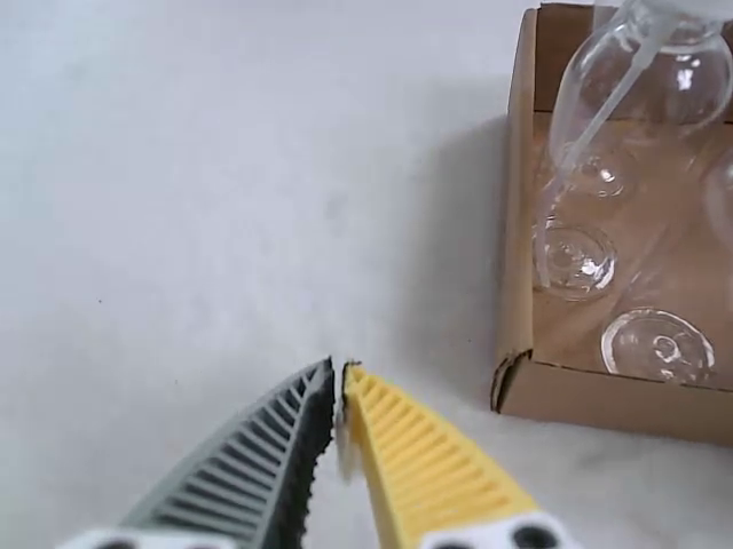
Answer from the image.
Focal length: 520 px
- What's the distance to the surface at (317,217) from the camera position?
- 22.7 centimetres
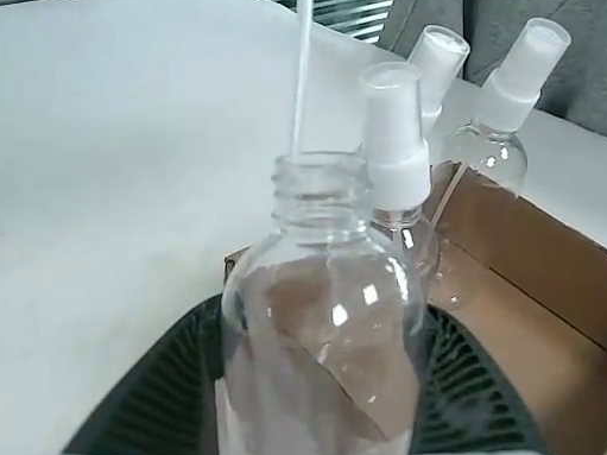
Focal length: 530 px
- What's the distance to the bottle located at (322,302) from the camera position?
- 11.0 centimetres
